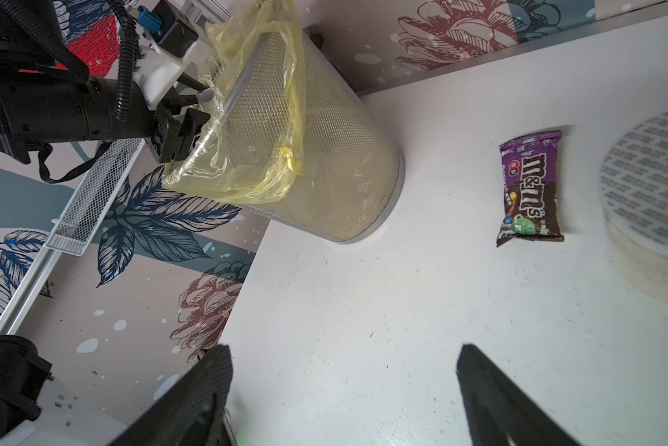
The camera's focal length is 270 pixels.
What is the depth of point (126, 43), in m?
0.24
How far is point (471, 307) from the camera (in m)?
0.30
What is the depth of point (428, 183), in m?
0.40
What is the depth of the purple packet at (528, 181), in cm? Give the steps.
Physical size ≈ 12.2 cm
Edges: (527, 134), (530, 240)
Size in the image = √((530 − 527)² + (240 − 134)²) = 106 px
Depth = focal length × physical size / size in the image = 270 × 12.2 / 106 = 31.1 cm
